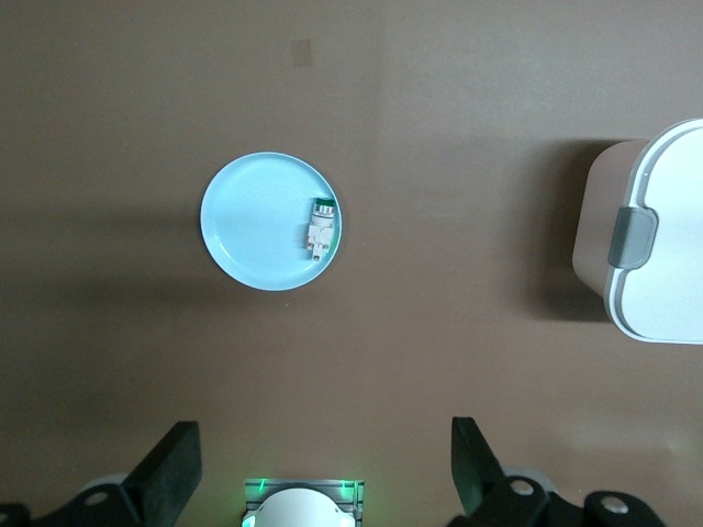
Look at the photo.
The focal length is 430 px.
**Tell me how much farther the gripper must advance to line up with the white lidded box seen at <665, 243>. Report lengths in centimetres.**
27.9 cm.

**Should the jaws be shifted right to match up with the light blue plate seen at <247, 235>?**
No.

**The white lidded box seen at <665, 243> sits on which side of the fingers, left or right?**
Right.

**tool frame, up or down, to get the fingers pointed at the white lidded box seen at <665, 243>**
Up.

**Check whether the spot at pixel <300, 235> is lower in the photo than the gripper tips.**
No.

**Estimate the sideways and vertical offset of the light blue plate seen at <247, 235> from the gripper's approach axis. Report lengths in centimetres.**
13.6 cm to the left and 7.0 cm up.

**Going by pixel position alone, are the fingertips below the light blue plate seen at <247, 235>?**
Yes.

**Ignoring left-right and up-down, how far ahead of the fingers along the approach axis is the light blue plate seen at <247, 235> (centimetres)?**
42.1 cm.

